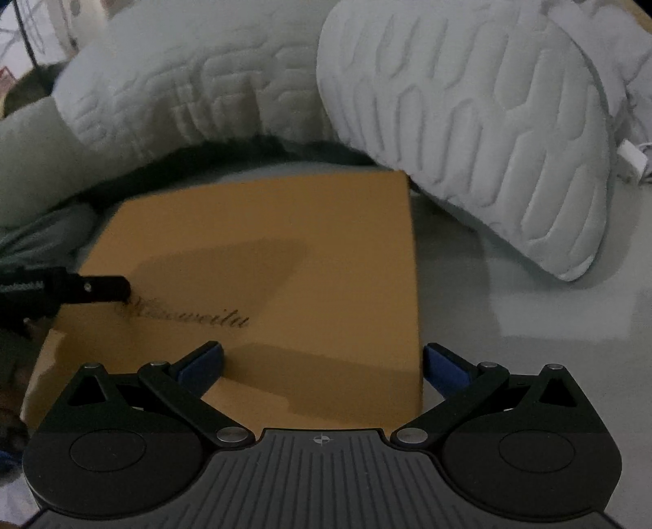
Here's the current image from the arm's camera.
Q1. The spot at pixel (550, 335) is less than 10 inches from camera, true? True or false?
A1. True

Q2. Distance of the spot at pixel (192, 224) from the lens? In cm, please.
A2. 18.9 centimeters

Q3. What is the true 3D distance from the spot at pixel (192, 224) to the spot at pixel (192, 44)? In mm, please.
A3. 151 millimeters

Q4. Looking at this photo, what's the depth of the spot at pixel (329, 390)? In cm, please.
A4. 11.4 centimeters

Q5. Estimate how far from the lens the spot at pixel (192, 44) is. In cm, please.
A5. 17.5 centimeters

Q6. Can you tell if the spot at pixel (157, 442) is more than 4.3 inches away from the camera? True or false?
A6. False

